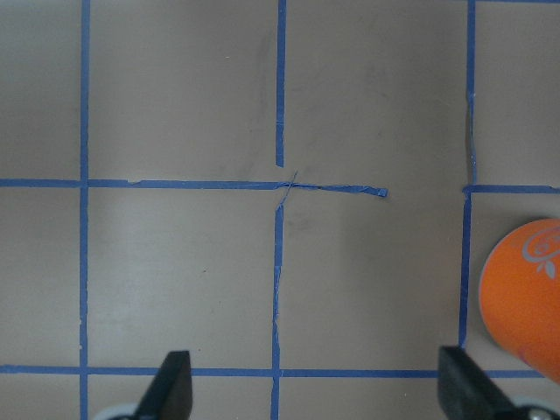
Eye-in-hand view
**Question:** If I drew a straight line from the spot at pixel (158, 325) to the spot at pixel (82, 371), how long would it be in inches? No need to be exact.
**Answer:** 4in

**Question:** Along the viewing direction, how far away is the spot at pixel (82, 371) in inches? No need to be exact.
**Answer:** 20in

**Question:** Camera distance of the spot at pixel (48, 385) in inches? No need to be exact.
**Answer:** 20in

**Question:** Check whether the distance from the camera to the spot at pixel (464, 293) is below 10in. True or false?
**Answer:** false

